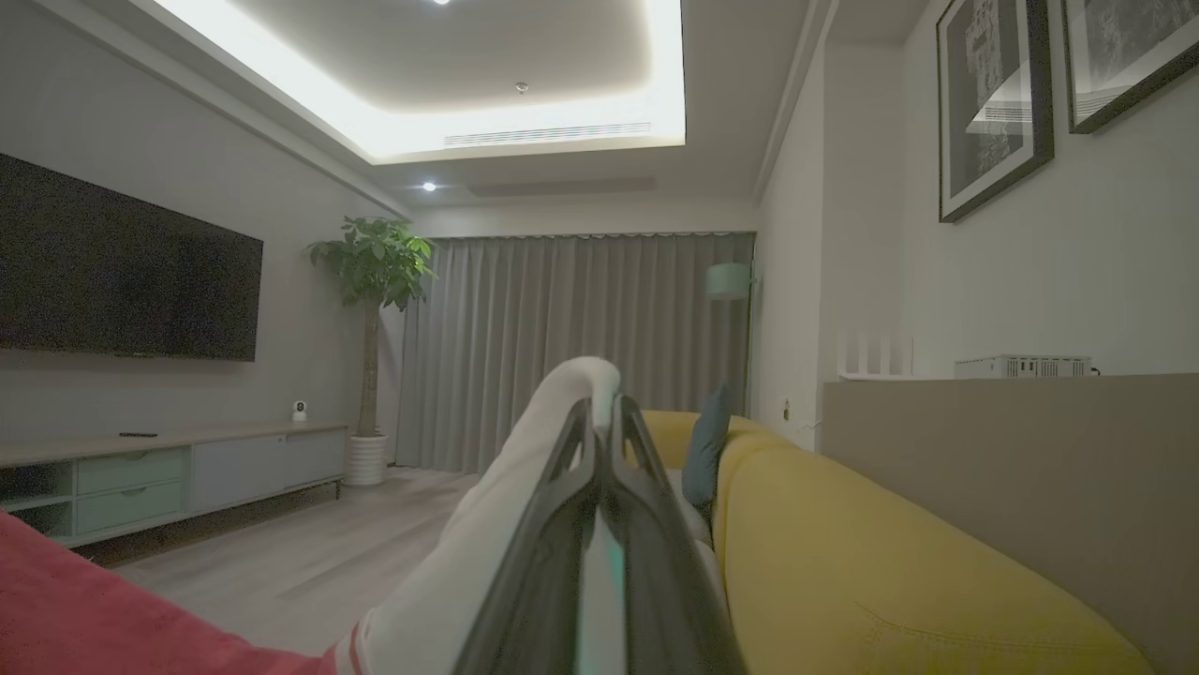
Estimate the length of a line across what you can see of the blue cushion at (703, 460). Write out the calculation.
Actual size ≈ 47.5 cm
Opposite edges: (694, 507), (717, 390)
Size in pixels = √((717 - 694)² + (507 - 390)²) = 119 px
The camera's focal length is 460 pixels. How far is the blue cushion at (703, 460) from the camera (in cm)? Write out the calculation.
Depth = focal length · actual size / size in pixels = 460 · 47.5 / 119 = 183.6 cm
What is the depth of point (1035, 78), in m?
0.926
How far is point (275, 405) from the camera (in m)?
2.924
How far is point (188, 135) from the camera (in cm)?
238.9
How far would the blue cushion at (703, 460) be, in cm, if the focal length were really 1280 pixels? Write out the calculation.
Depth = focal length · actual size / size in pixels = 1280 · 47.5 / 119 = 510.9 cm
